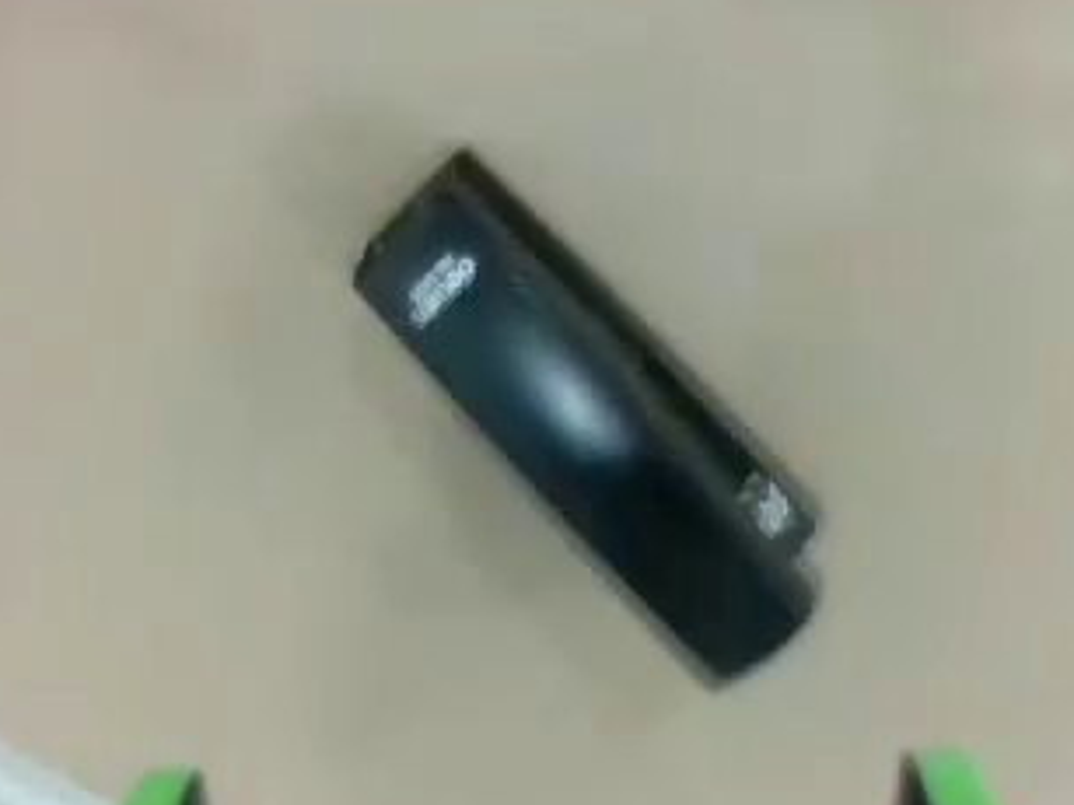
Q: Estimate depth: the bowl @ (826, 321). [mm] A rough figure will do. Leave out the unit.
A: Not in the image
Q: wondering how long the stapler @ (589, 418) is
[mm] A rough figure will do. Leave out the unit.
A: 115
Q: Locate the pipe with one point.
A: Pipe not found
